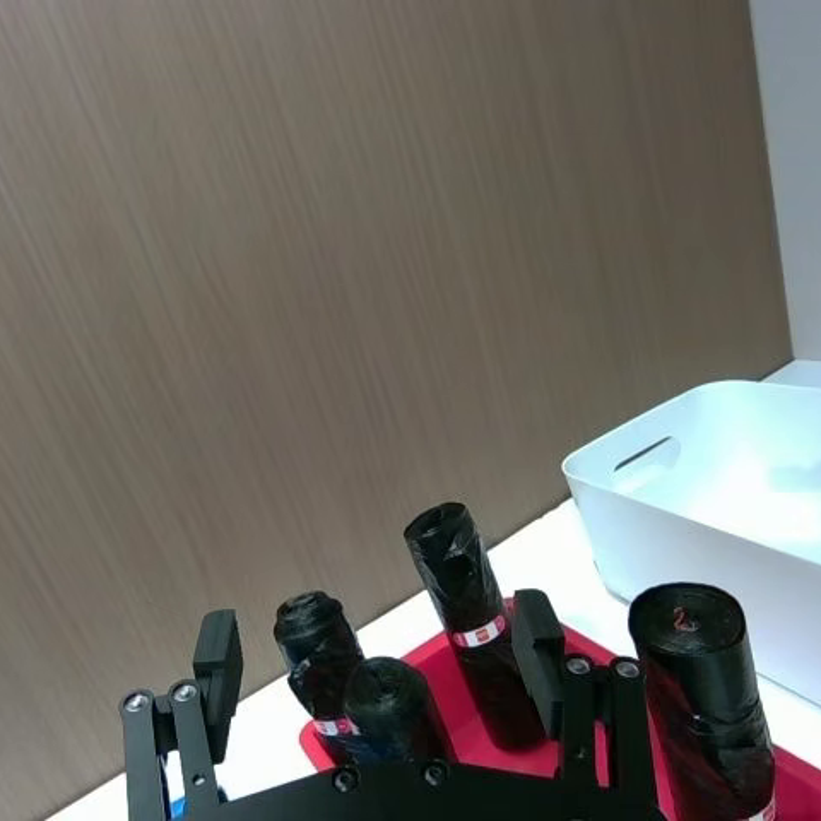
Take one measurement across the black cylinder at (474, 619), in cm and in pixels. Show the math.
True size ≈ 16.2 cm
Endpoints: (430, 508), (526, 746)
Apparent size = √((526 − 430)² + (746 − 508)²) = 257 px
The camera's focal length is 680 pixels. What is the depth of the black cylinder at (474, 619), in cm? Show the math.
Distance from the camera = focal length × true size / apparent size = 680 × 16.2 / 257 = 42.9 cm
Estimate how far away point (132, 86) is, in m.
0.480
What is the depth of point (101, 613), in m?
0.514
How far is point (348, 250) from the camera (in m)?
0.567
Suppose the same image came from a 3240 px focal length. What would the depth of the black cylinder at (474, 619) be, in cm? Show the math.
Distance from the camera = focal length × true size / apparent size = 3240 × 16.2 / 257 = 204.2 cm
